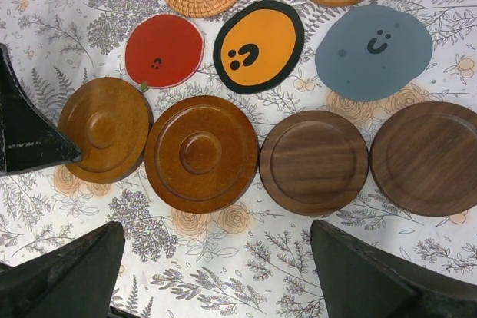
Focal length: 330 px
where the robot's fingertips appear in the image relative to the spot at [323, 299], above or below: above
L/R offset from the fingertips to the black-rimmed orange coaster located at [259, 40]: 3.8 centimetres to the right
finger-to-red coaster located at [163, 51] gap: 24.8 centimetres
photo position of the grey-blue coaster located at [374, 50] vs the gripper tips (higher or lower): higher
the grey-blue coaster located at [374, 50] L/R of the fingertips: right
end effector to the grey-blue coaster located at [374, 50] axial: 18.7 centimetres
